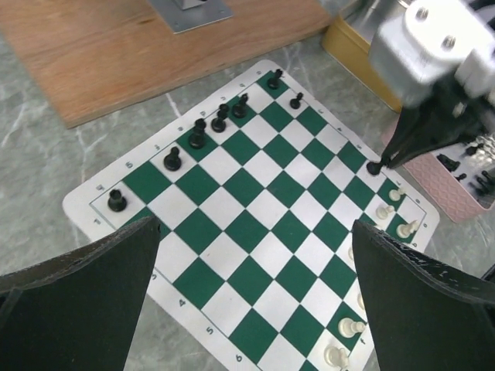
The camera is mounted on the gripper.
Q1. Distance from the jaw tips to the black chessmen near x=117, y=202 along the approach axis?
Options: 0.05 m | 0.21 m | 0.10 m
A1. 0.10 m

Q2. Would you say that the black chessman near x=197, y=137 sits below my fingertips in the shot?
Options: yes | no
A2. no

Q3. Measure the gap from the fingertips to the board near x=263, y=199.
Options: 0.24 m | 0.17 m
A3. 0.24 m

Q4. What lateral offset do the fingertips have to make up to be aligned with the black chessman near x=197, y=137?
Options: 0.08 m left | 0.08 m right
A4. 0.08 m left

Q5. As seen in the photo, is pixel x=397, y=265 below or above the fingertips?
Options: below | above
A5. below

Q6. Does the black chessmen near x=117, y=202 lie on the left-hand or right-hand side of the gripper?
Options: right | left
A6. left

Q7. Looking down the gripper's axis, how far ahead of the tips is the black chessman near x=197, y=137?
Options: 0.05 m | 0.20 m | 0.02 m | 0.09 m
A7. 0.20 m

